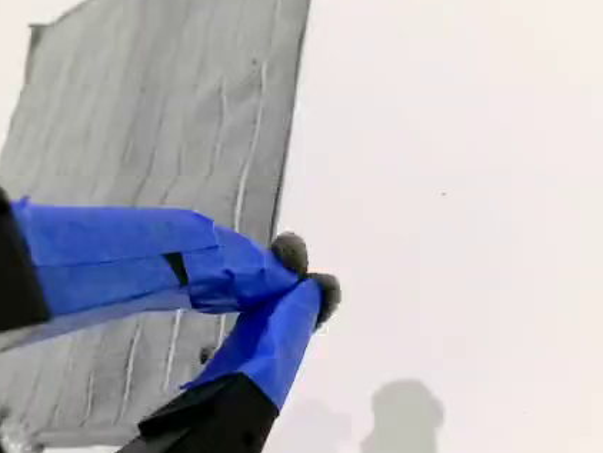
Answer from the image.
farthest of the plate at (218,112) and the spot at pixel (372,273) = Not found.
